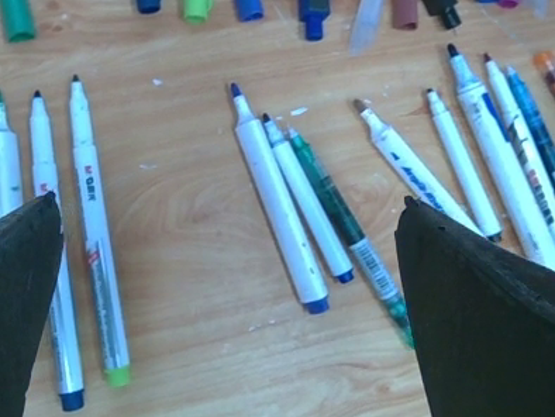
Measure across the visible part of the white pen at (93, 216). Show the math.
Physical span ≈ 13.0 cm
Edges: (72, 79), (120, 384)
Span in the image = √((120 - 72)² + (384 - 79)²) = 309 px
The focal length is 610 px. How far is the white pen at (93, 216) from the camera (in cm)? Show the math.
Depth = focal length · physical span / span in the image = 610 · 13.0 / 309 = 25.7 cm
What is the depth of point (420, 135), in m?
0.32
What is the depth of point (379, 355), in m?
0.29
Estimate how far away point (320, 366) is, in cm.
27.8
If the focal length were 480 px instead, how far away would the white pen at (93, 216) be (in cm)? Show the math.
Depth = focal length · physical span / span in the image = 480 · 13.0 / 309 = 20.2 cm
